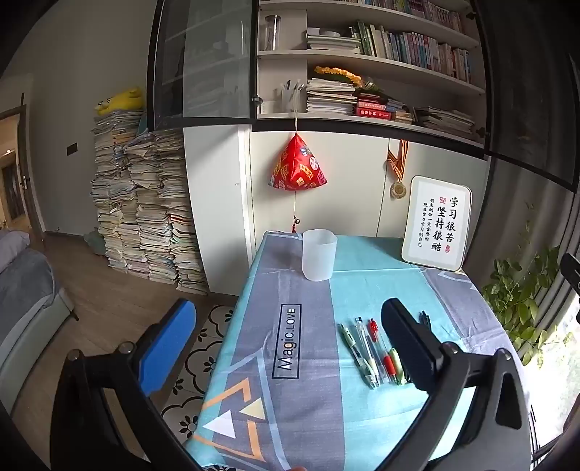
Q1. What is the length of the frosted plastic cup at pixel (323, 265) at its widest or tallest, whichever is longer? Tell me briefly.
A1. Judging from the image, the frosted plastic cup at pixel (323, 265) is about 11.5 cm long.

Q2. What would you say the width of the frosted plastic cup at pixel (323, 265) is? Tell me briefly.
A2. Measured across, the frosted plastic cup at pixel (323, 265) comes to 6.9 cm.

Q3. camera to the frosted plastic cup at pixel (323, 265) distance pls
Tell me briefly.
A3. The frosted plastic cup at pixel (323, 265) lies at roughly 47.0 cm from the camera.

